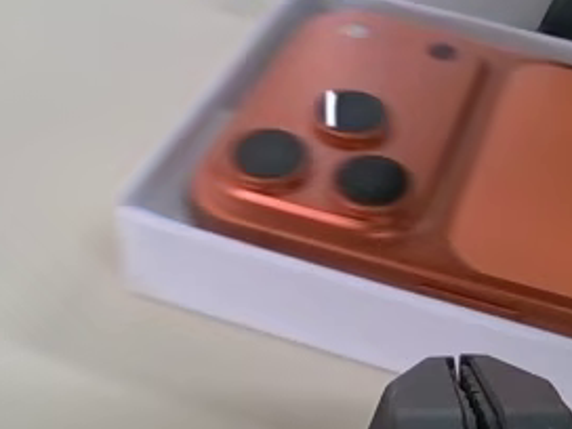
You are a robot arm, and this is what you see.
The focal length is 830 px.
the point at [228, 354]-the point at [331, 1] closer to camera: the point at [228, 354]
the point at [560, 169]-the point at [530, 331] closer to camera: the point at [530, 331]
the point at [146, 217] z-depth: 5.9in
the point at [190, 268] distance from viewpoint: 6.1in
camera-to-point at [244, 350] distance: 6.0in
